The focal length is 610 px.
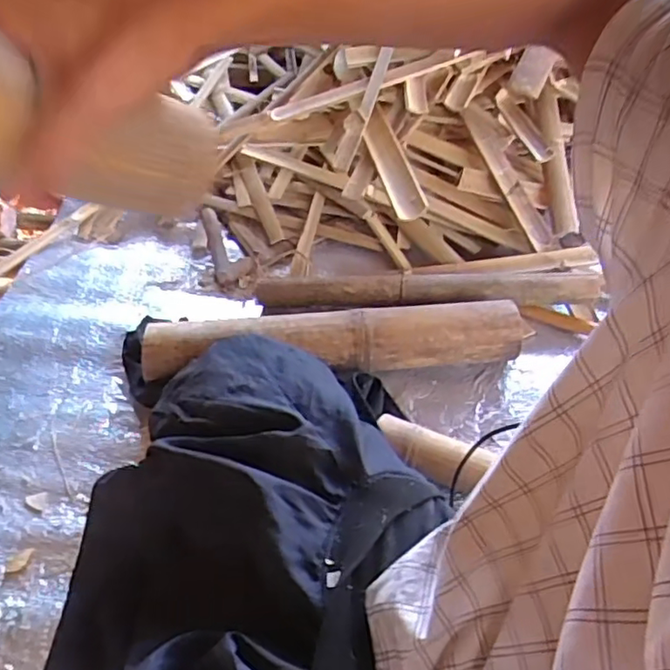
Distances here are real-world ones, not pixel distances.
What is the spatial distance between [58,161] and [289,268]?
77.5 cm

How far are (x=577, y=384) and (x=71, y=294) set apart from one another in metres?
0.904

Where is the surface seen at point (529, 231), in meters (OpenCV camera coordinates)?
(0.315, -0.168, 0.996)

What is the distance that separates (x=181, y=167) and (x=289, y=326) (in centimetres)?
51.5

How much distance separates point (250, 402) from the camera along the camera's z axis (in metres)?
0.648

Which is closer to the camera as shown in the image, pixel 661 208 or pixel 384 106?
pixel 661 208

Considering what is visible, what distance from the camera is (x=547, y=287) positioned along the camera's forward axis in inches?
36.19

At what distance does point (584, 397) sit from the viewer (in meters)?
0.374

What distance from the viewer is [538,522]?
0.420 m

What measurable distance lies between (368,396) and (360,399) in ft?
0.046

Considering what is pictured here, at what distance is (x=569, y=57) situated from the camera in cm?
40.0

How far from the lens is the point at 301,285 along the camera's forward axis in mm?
973

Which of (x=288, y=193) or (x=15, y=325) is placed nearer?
(x=15, y=325)

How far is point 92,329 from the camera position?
0.973m

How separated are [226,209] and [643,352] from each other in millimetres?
920

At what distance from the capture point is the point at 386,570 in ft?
1.688

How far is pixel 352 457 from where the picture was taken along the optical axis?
608 mm

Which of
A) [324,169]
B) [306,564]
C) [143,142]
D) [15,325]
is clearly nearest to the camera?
[143,142]

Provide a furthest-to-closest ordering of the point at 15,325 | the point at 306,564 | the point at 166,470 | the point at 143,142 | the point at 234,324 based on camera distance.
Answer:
the point at 15,325 → the point at 234,324 → the point at 166,470 → the point at 306,564 → the point at 143,142

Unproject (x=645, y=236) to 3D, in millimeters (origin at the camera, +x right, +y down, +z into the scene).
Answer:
(170, -54, 337)

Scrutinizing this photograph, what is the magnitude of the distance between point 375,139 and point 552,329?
39.7 cm

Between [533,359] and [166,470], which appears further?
[533,359]

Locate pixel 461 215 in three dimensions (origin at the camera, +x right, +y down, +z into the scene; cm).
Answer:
(22.1, -20.7, 106.8)
